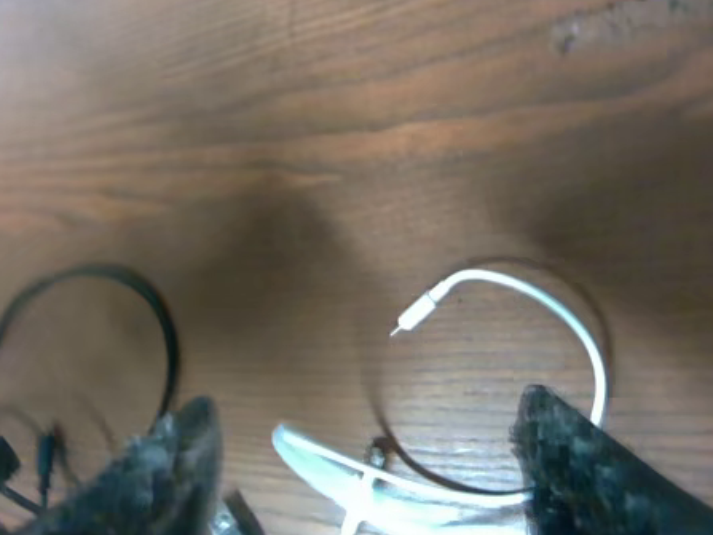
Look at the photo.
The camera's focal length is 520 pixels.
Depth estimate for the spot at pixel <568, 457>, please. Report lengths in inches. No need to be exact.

3 inches or so.

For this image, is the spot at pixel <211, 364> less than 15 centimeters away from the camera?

No

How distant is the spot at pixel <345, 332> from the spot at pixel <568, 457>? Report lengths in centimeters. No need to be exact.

Estimated: 15 centimeters.

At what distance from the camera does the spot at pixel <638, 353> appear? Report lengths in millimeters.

Estimated at 178 millimeters.

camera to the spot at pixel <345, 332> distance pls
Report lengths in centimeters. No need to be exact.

23 centimeters, roughly.

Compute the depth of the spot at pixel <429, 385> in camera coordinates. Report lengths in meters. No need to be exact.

Depth: 0.21 meters.

